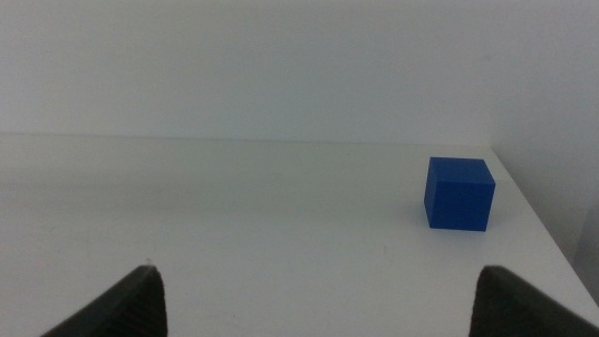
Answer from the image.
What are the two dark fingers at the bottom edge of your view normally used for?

Gripping and holding objects.

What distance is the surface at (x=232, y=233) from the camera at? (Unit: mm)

464 mm

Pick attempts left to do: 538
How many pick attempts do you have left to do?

538 pick attempts.

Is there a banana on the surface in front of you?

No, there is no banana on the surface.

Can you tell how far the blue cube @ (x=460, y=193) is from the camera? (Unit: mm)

457 mm

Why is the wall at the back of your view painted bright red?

The wall at the back isn't bright red; it is a pale greyish white.

